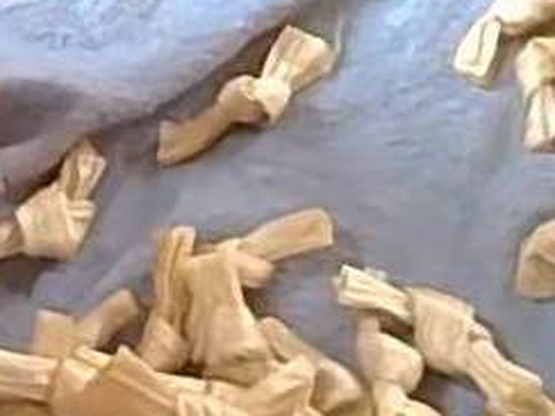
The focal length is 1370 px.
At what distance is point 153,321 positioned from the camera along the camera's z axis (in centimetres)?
46.5

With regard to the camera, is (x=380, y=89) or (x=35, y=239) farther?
(x=380, y=89)

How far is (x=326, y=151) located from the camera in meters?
0.517

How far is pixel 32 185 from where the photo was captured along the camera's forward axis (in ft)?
1.605

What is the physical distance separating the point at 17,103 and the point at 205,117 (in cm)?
7.0

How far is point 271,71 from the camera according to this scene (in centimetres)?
52.0

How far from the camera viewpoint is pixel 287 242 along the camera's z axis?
18.93 inches

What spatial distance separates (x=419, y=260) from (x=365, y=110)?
6.4 centimetres

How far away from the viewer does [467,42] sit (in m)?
0.533

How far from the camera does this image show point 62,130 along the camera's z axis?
0.493 meters

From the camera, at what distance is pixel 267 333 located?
18.44 inches

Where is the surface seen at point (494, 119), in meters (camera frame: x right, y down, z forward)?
(0.082, -0.033, 0.522)

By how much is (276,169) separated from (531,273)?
101mm

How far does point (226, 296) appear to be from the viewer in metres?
0.463

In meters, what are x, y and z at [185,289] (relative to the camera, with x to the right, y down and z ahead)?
(-0.031, 0.028, 0.466)

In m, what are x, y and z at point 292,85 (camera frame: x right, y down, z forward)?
(0.006, -0.046, 0.523)

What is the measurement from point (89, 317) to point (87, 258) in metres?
0.037

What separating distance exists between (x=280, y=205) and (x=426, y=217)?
0.054 meters

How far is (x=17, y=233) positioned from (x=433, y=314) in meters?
0.146
